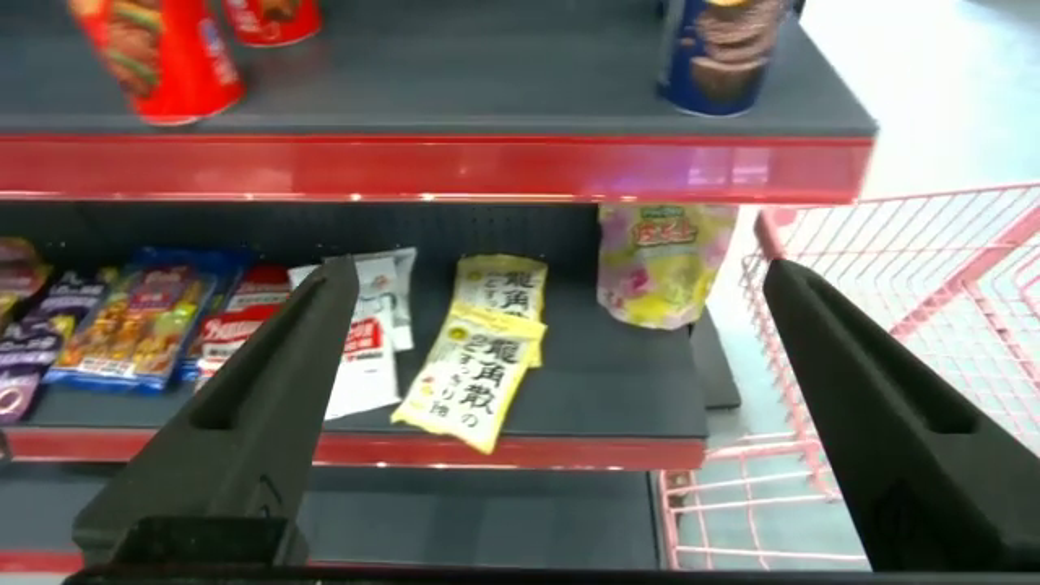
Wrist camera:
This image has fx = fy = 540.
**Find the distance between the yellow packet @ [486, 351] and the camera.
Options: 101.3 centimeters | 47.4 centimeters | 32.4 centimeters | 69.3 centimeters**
69.3 centimeters

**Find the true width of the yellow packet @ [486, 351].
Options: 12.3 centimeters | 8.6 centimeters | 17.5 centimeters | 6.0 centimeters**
12.3 centimeters

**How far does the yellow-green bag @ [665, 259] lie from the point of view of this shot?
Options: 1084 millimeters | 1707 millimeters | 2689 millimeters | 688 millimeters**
688 millimeters

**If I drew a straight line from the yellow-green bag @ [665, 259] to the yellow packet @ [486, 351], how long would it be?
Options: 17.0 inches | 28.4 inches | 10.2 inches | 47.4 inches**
10.2 inches

